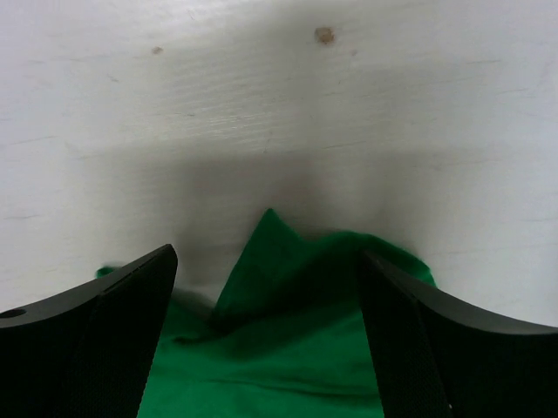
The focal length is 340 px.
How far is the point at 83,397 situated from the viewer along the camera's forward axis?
7.9 cm

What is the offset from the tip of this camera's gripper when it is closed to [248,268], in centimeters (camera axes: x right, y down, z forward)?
(-0.7, 0.8, 0.5)

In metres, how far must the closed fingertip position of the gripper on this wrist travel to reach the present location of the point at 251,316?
0.039

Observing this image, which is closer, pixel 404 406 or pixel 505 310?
pixel 404 406

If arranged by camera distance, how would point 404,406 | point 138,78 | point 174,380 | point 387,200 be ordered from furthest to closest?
point 174,380
point 387,200
point 138,78
point 404,406

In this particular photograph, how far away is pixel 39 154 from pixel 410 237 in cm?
15.2

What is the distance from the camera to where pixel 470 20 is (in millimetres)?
104

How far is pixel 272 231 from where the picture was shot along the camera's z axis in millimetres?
144

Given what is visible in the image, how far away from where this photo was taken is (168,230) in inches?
5.76

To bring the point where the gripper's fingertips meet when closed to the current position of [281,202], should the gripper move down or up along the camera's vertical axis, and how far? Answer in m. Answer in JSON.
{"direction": "up", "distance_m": 0.021}

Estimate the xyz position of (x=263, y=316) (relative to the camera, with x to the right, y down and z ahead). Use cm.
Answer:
(-0.8, 5.0, 16.7)

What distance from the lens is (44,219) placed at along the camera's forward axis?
0.144 meters

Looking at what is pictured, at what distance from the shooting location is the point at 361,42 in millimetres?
107

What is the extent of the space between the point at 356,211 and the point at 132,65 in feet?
0.320

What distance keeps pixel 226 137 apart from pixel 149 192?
1.58 inches

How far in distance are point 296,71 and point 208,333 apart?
0.130 m

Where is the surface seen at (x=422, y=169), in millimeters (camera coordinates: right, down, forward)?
(55, -17, 130)

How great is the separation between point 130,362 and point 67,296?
3.0 cm

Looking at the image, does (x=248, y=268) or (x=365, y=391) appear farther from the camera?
(x=365, y=391)

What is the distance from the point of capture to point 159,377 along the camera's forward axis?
0.615 feet

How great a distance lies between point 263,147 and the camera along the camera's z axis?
0.126 metres

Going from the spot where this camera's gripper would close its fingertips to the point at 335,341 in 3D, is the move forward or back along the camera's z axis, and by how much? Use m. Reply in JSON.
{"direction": "forward", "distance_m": 0.021}

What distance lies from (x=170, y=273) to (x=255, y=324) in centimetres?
5.1

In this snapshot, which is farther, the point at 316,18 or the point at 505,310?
the point at 505,310

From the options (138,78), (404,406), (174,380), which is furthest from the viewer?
(174,380)

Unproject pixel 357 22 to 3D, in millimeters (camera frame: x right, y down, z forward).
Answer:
(24, -59, 104)

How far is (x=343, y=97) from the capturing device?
11.6cm
